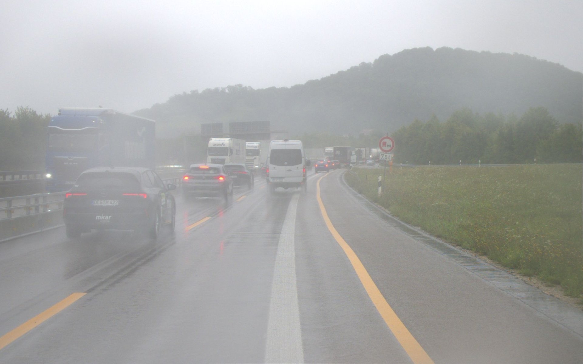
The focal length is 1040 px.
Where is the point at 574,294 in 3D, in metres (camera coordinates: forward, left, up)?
(12.62, -3.46, -1.40)

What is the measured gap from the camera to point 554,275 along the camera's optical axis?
14.0 m

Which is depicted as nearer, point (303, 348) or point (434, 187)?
point (303, 348)

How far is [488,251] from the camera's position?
18388 millimetres

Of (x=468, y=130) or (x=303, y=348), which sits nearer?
(x=303, y=348)

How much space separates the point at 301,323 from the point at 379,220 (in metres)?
38.3

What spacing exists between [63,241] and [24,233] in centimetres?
203

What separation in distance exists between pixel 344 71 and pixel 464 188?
7.68 meters

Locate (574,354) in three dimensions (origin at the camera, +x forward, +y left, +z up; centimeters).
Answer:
(844, -231, -142)

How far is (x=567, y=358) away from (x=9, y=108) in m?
42.4

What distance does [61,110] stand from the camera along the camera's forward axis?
48.2 meters

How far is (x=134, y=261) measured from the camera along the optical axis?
1883cm

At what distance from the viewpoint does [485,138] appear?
154 feet

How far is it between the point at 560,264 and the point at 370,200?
3333 centimetres

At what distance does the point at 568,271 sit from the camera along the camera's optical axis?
45.7 ft

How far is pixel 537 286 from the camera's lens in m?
13.7

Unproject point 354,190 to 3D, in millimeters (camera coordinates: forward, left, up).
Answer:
(48096, -2987, -540)

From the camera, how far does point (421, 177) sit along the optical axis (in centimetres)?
4800

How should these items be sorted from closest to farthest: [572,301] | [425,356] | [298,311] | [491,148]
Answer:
1. [425,356]
2. [298,311]
3. [572,301]
4. [491,148]

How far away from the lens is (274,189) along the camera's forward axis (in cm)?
4850

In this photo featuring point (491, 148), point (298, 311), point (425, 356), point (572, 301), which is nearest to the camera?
point (425, 356)

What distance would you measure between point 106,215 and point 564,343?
11485mm

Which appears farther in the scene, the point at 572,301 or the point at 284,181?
the point at 284,181
